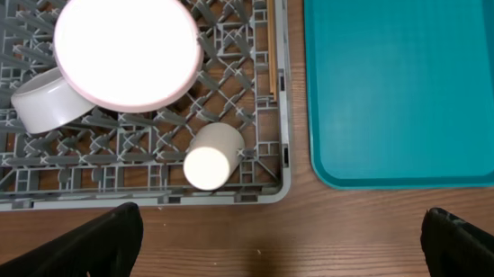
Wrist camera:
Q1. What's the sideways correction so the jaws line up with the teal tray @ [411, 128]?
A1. 19.8 cm to the right, roughly.

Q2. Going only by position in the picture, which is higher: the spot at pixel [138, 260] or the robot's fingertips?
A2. The robot's fingertips are higher in the picture.

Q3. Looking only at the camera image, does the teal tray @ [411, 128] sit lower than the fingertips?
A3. No.

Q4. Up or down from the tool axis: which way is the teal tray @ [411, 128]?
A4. Move the gripper down.

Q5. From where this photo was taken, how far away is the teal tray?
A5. Looks like 45.1 cm.

